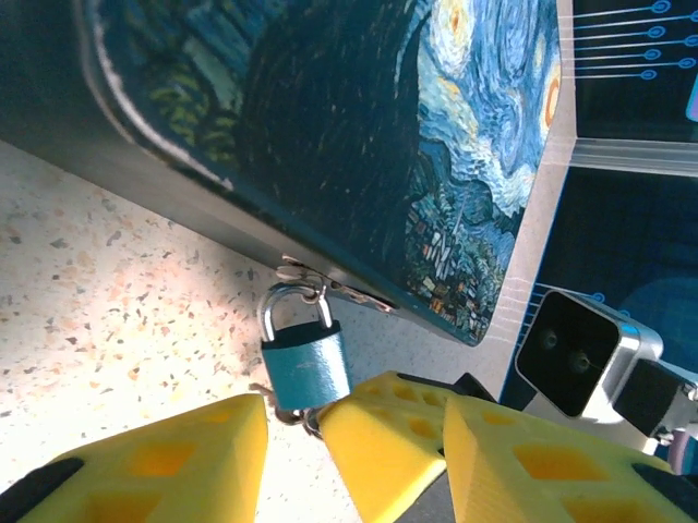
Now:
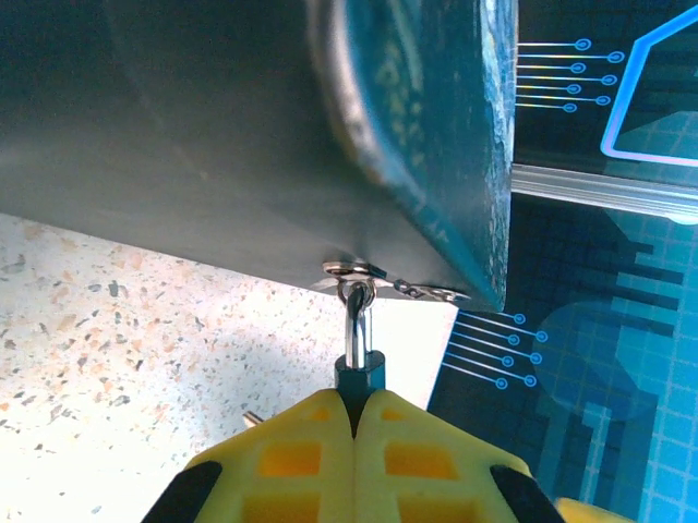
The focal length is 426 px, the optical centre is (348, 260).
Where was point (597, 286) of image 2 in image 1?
[686, 261]
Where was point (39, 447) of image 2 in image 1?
[207, 390]
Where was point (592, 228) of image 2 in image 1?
[679, 200]
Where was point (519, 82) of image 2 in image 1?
[585, 54]
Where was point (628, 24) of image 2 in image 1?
out of view
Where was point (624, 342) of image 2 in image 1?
out of view
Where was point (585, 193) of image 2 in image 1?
[669, 163]
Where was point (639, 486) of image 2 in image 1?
out of view
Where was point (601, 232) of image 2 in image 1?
[690, 204]
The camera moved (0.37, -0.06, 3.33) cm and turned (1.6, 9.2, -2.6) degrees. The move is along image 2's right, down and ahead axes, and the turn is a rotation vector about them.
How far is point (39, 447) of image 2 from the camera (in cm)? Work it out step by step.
In image 1: (207, 390)
Lens distortion: small
Without the rotation = (207, 390) rotated by (-1.6, -9.2, 2.6) degrees = (118, 404)
Shift in x = 118 - 39 = 79 px
Pixels from centre = 118 - 348 = -230 px
Depth = (focal length * move right - pixels from centre * move ahead) / shift = (426 * 0.37 - (-230) * 3.33) / 79 = (157.62 - (-765.9)) / 79 = 923.52 / 79 = 11.7 cm
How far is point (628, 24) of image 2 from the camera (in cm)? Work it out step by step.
In image 1: out of view, so can't triangulate
Depth by eye ~ 47.2 cm
